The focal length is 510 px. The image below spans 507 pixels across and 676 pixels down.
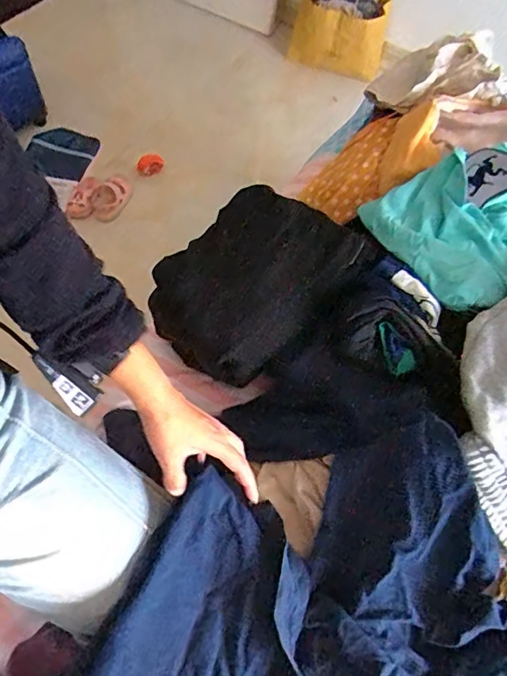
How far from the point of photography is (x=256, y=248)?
0.672 meters

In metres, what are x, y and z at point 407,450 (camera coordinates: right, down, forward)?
(0.152, 0.111, 0.501)

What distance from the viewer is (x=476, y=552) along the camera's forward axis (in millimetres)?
462

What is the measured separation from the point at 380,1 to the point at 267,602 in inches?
70.00

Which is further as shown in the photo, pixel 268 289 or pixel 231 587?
pixel 268 289

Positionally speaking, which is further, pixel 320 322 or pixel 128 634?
pixel 320 322

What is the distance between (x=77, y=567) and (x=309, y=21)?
184.1 centimetres

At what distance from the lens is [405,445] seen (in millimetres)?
506

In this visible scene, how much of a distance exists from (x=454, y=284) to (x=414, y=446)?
0.724ft

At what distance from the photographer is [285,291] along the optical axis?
2.157ft

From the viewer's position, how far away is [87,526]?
45.9 cm

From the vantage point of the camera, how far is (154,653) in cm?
46.1

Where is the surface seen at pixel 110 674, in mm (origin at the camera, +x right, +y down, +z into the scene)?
(-125, 295, 444)

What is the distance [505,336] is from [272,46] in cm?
170.2

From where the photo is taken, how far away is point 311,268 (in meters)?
0.663

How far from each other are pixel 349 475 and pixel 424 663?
0.177 metres

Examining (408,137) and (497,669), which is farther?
(408,137)

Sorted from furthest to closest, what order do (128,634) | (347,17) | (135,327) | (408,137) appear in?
(347,17), (408,137), (128,634), (135,327)

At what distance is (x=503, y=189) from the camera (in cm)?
67.1

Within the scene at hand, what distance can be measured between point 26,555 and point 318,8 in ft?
5.967

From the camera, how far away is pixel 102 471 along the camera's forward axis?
48.5cm

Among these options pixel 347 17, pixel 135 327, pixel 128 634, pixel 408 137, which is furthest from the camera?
pixel 347 17

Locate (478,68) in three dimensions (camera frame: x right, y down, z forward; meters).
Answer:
(0.321, -0.385, 0.726)
